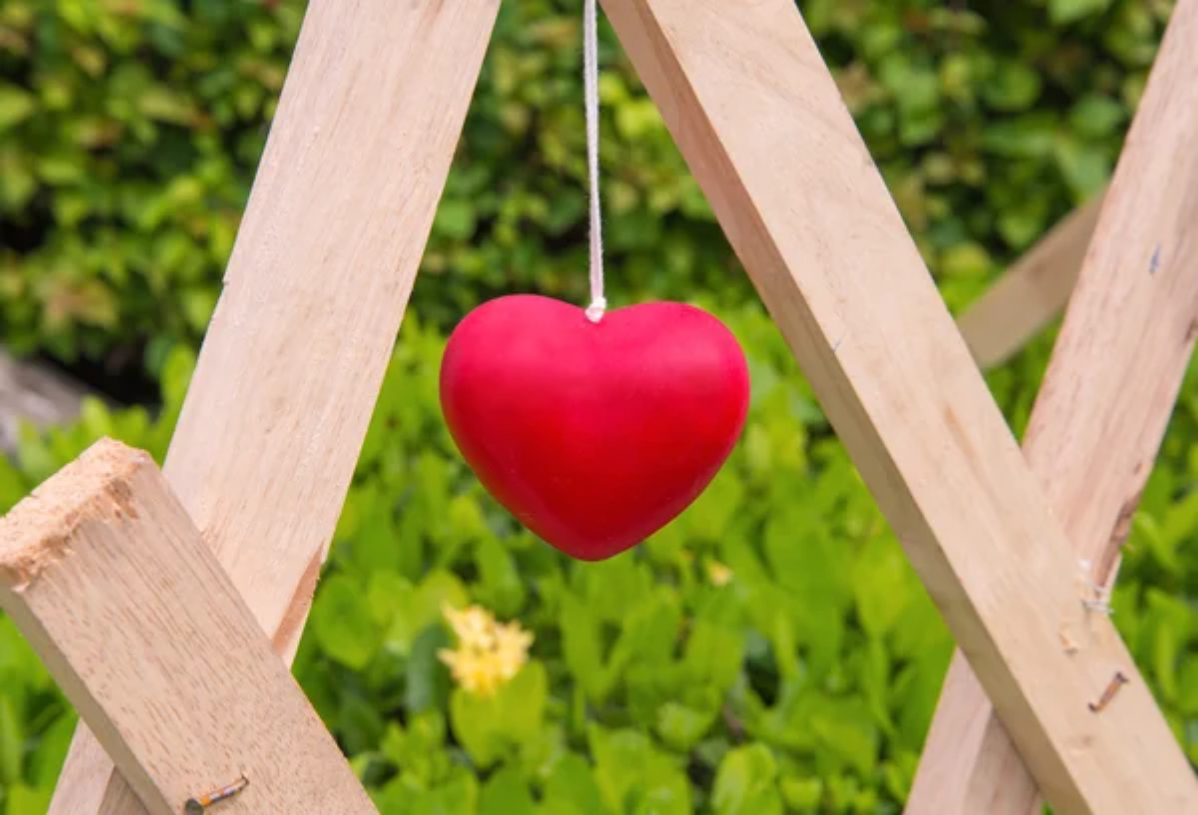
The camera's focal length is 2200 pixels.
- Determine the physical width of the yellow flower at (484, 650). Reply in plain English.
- A grasp on the yellow flower at (484, 650) requires a jaw opening of about 3.6 cm.
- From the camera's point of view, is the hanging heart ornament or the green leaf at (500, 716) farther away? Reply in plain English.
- Comparing the hanging heart ornament and the green leaf at (500, 716), the more distant object is the green leaf.
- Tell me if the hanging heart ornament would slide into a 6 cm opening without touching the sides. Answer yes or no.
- No
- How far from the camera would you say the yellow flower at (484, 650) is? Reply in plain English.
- Looking through the camera, the yellow flower at (484, 650) is about 81.0 cm away.
